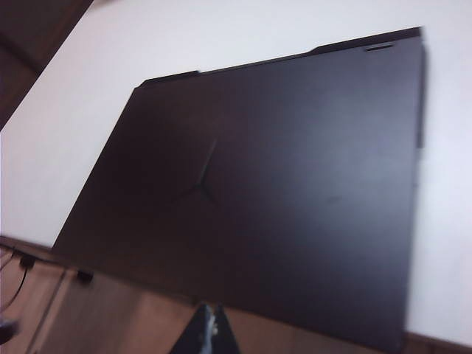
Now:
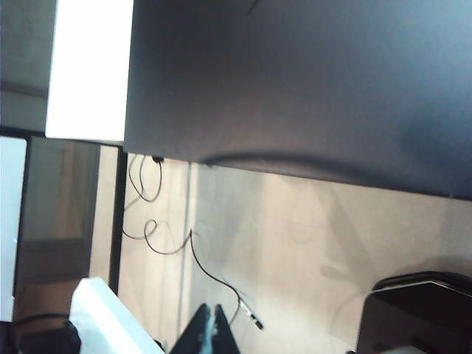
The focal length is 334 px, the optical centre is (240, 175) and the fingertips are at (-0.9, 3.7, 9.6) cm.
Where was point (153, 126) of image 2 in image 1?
[84, 242]
